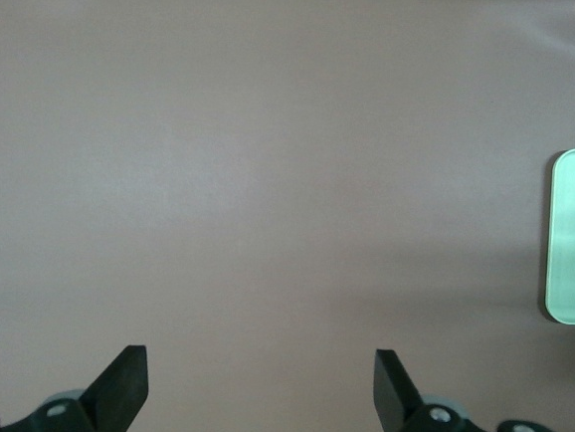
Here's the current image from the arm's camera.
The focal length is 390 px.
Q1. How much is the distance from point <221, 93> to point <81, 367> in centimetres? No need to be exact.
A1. The real-world distance between point <221, 93> and point <81, 367> is approximately 50 centimeters.

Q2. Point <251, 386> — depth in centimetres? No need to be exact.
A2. The z-distance from the camera to point <251, 386> is 61 centimeters.

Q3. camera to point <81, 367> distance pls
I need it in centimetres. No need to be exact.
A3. The scene depth at point <81, 367> is 62 centimeters.

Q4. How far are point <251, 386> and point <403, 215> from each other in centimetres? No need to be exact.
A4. The segment joining point <251, 386> and point <403, 215> has a length of 36 centimeters.

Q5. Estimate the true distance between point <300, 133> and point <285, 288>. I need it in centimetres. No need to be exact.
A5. In the real scene, point <300, 133> and point <285, 288> are separated by 24 centimeters, point to point.

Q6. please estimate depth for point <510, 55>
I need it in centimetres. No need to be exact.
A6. Point <510, 55> lies at roughly 59 centimeters from the camera.

